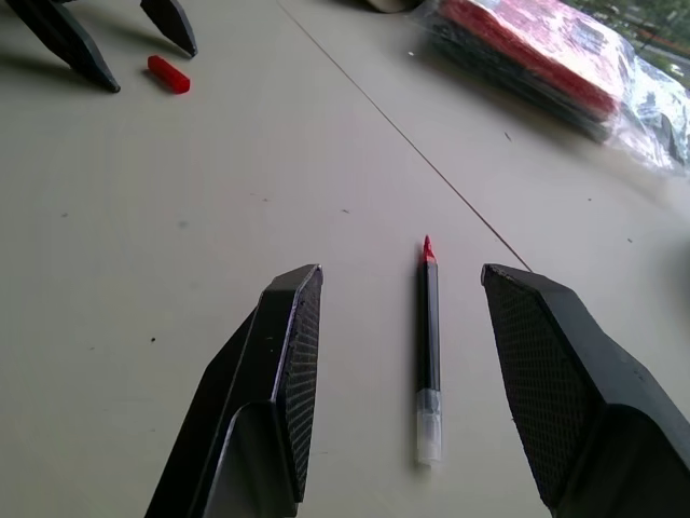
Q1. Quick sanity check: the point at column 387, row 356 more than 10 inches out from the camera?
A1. no

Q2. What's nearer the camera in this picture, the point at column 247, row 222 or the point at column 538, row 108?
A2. the point at column 247, row 222

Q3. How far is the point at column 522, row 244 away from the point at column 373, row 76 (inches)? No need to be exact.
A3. 8 inches

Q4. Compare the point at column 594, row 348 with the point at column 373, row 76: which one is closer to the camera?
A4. the point at column 594, row 348

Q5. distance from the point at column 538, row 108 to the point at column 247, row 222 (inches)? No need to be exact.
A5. 15 inches

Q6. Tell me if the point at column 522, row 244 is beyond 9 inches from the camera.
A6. yes

